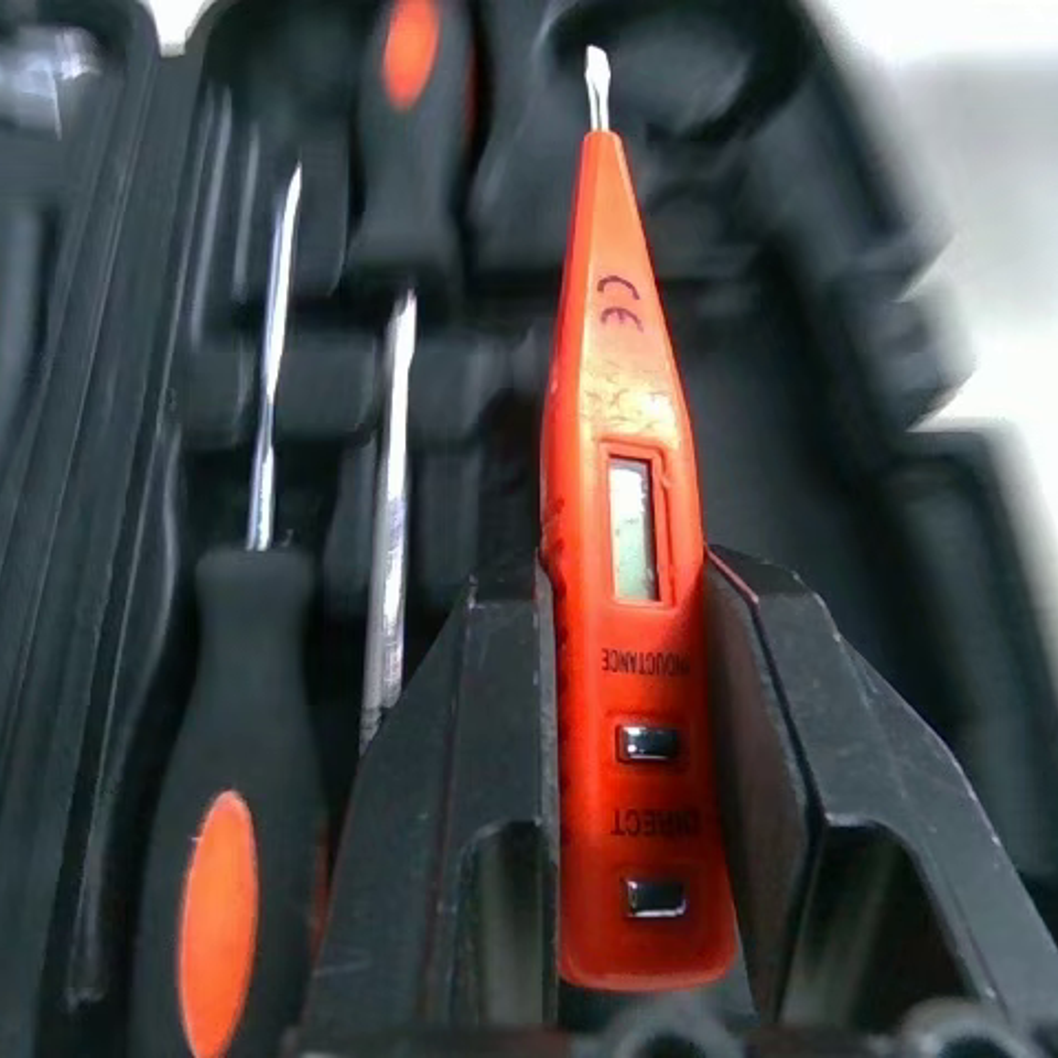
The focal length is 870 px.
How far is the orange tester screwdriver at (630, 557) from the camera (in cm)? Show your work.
True span ≈ 1.7 cm
Edge pixels: (544, 561), (707, 554)
Span in the image = √((707 - 544)² + (561 - 554)²) = 163 px
Depth = focal length · true span / span in the image = 870 · 1.7 / 163 = 9.1 cm
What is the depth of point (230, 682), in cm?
11.8
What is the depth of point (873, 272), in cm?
14.7
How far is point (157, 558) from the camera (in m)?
0.127
